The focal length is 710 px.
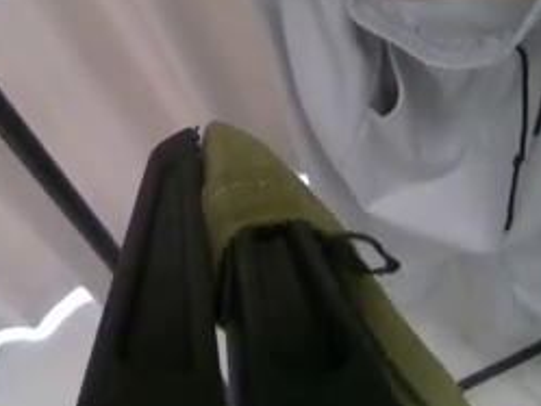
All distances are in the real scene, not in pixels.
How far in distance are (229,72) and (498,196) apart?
2.258ft

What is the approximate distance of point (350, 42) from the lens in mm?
597

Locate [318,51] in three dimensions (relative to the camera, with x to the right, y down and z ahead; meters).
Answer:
(0.038, -0.129, 0.605)

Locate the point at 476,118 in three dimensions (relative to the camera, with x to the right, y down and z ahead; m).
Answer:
(0.173, -0.074, 0.644)

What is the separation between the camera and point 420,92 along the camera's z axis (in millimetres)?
646

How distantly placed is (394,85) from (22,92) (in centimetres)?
67.7

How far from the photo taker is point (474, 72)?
61.2 centimetres

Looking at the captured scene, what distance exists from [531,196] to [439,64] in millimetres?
162

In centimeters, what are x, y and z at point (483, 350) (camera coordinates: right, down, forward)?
(36.3, 25.8, 133.3)

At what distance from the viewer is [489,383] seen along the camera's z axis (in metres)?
1.306

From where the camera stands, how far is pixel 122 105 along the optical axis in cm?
120.9

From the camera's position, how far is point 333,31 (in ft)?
1.939

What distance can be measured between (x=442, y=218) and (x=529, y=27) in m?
0.261

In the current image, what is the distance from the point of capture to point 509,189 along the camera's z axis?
67.5cm

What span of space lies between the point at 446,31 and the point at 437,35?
10 mm

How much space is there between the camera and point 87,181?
1290 mm

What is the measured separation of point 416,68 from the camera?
0.628 m
